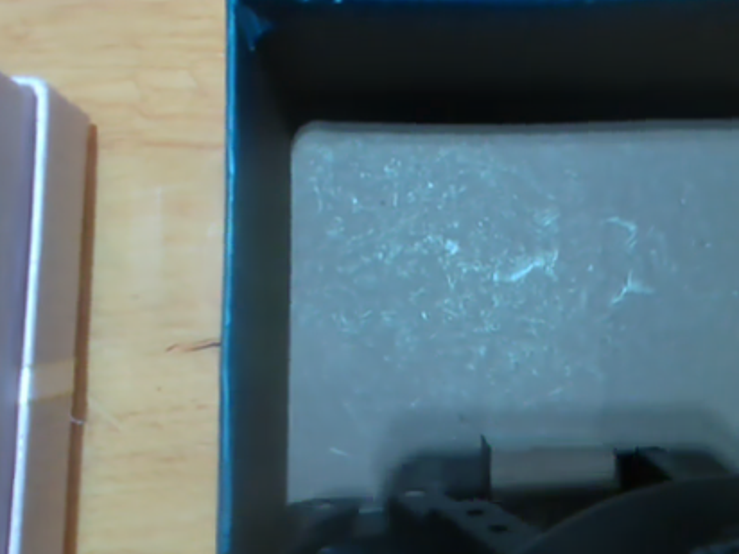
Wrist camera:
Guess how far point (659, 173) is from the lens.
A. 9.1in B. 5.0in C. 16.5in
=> A
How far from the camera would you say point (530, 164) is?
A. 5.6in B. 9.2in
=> B
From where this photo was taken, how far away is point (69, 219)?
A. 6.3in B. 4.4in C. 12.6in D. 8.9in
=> D
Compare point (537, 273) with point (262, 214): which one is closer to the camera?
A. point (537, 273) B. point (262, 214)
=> B
